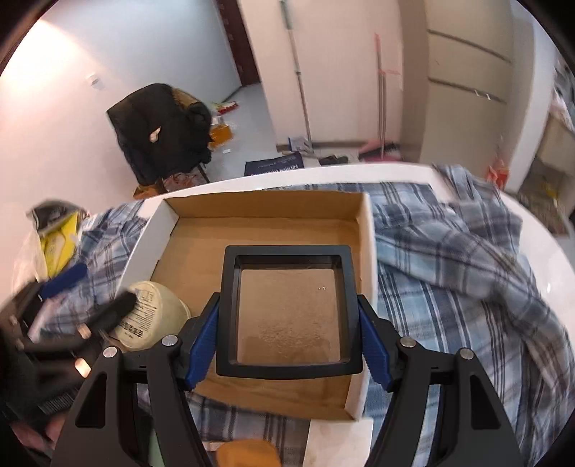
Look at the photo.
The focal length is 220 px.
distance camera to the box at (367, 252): 6.6in.
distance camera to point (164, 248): 9.7in.
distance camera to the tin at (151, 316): 5.8in.
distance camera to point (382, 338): 2.9in.
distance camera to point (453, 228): 6.8in.
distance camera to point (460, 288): 5.9in.
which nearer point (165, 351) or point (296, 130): Point (165, 351).
